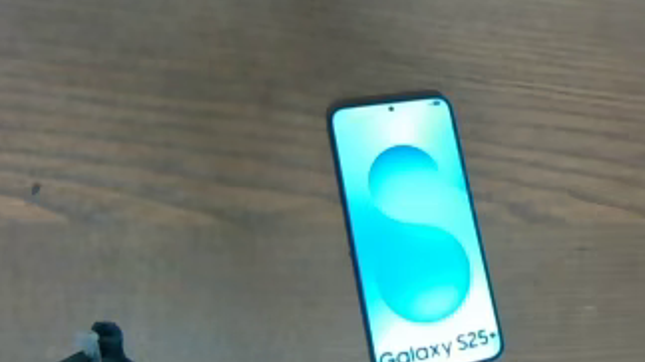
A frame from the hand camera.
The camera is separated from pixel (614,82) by 16.3 in.
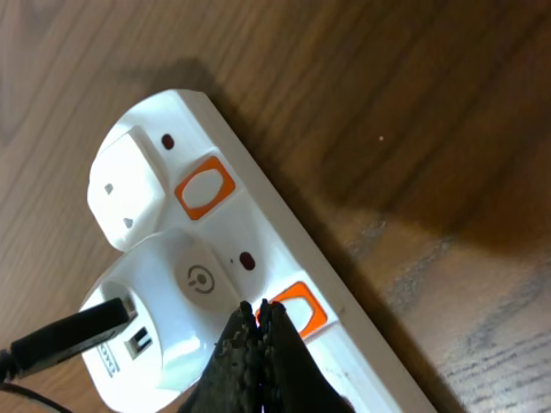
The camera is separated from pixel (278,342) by 2.8 in.
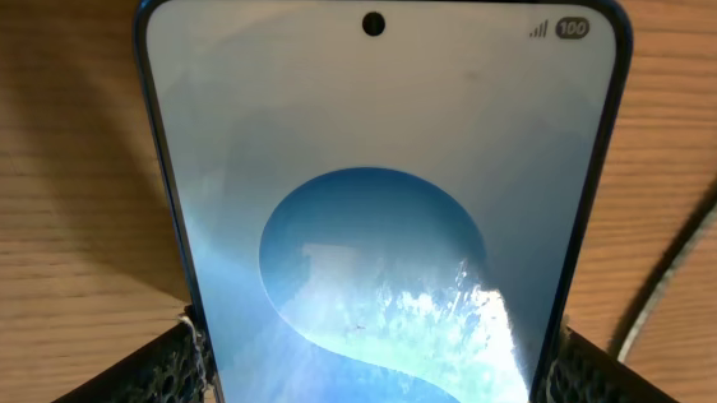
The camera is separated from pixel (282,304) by 3.4 in.
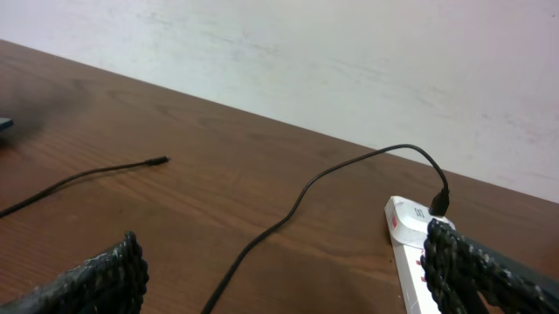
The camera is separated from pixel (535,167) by 22.1 in.
